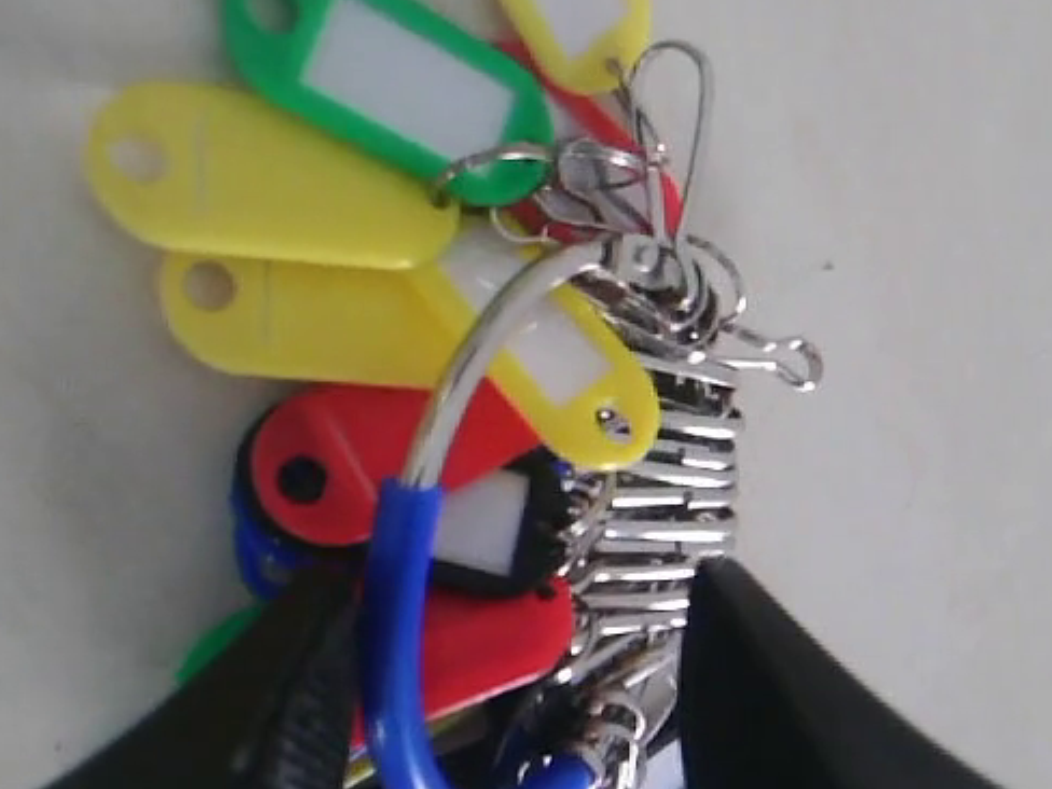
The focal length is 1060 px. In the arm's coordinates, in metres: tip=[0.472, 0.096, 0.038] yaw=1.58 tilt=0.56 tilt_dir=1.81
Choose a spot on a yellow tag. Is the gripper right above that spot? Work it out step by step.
Yellow tag: at (199, 169)
Spot straight below the gripper: (429, 553)
Offset right in the picture ≈ -0.026 m
Offset up in the picture ≈ 0.049 m
Picture right, in the arm's axes = (cos(yaw), sin(yaw)) = (cos(1.58), sin(1.58)) = (-0.009, 1.000)
Picture up, in the arm's axes = (-sin(yaw), cos(yaw)) = (-1.000, -0.009)
Move = offset right · picture right + offset up · picture up = -0.026 · (-0.009, 1.000) + 0.049 · (-1.000, -0.009) = (-0.049, -0.026) m
Goal = tip + move = (0.472, 0.096) + (-0.049, -0.026) = (0.423, 0.070) m
Length of the move = √((-0.049)² + (-0.026)²) = 0.055 m
Lined up (within 0.02 m)? 0.055 ≥ 0.02, so no
